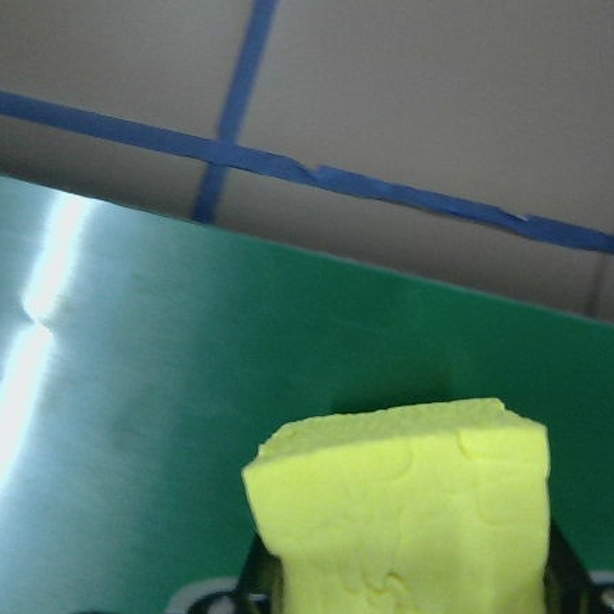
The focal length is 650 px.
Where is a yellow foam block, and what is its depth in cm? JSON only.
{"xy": [401, 515], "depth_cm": 12.5}
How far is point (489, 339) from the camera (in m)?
0.200
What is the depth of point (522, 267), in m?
0.269
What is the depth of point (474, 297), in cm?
20.0
